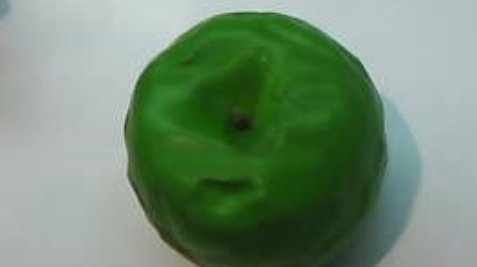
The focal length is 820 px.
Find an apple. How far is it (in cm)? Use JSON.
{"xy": [255, 141], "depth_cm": 22.4}
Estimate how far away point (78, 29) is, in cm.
33.1
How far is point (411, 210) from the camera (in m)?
0.28
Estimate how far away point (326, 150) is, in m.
0.22
